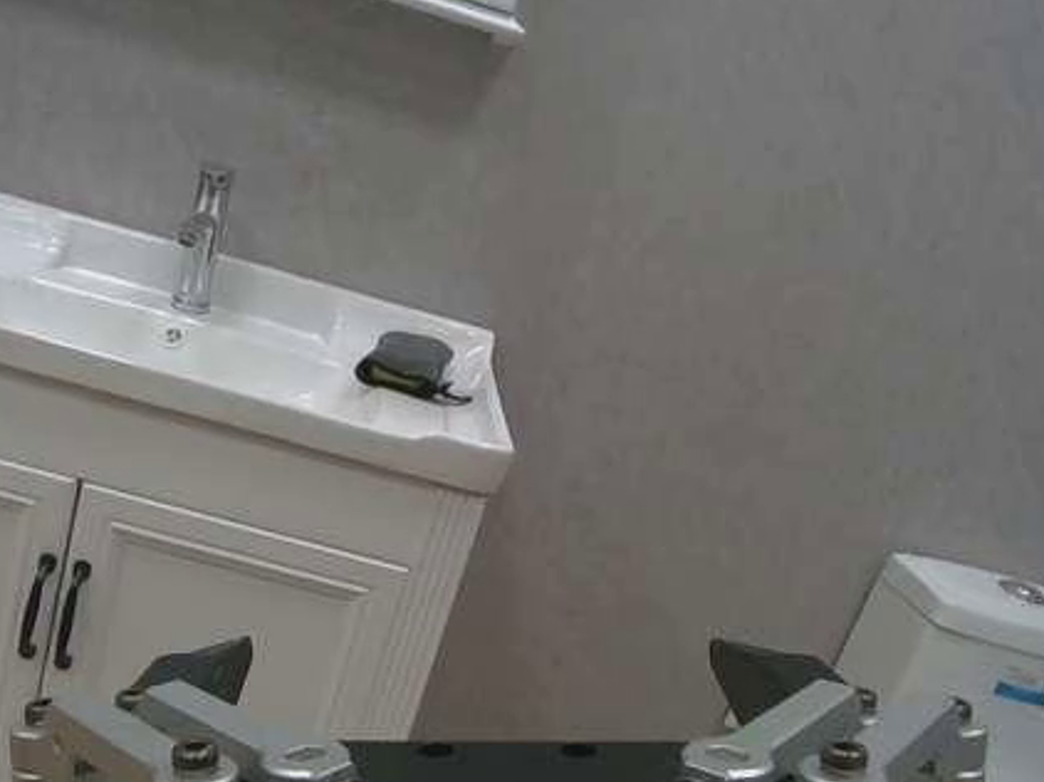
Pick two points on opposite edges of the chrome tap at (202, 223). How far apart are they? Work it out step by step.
Physical size ~ 19.1 cm
Endpoints: (184, 311), (215, 165)
Size in pixels = sqrt((215 - 184)**2 + (311 - 165)**2) = 149 px
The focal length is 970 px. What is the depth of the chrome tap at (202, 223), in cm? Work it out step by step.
Distance from the camera = focal length * physical size / size in pixels = 970 * 19.1 / 149 = 124.3 cm
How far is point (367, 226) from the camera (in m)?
1.32
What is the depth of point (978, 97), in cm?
127.3
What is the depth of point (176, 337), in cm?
122.6
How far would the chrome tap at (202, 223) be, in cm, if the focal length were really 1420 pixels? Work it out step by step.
Distance from the camera = focal length * physical size / size in pixels = 1420 * 19.1 / 149 = 182.0 cm
